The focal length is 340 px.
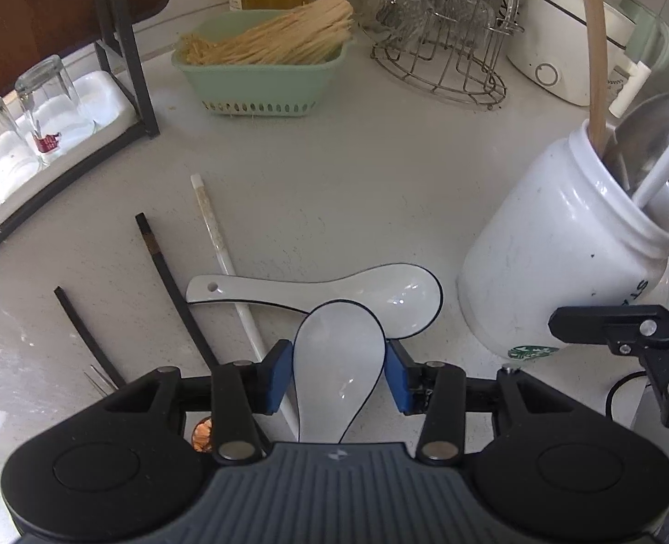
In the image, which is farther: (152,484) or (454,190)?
(454,190)

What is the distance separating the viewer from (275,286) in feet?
0.611

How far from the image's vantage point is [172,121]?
0.857ft

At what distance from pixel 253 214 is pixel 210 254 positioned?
0.040 metres

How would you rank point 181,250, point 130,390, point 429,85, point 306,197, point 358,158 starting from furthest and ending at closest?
point 429,85 → point 358,158 → point 306,197 → point 181,250 → point 130,390

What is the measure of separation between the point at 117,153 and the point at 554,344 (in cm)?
33.9

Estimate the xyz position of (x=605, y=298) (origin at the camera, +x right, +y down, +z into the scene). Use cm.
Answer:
(11.3, 1.2, 11.1)

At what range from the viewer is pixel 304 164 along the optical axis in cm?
24.6

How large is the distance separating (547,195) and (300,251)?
0.142 m

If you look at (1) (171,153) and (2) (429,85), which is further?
(2) (429,85)

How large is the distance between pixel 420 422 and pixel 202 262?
0.155 meters

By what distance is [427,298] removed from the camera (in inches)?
6.77

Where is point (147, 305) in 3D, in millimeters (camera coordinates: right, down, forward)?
(-110, 20, 181)

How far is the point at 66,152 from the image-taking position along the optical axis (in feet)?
0.670

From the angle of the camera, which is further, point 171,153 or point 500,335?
point 171,153

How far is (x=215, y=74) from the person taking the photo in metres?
0.207

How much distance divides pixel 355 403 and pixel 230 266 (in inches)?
4.19

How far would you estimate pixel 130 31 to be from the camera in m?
0.164

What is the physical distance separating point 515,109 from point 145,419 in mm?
435

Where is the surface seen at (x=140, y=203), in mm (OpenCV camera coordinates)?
(-139, -49, 216)

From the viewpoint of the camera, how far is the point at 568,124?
1.134ft

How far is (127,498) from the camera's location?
0.041 metres

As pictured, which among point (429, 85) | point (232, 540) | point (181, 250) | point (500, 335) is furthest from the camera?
point (429, 85)
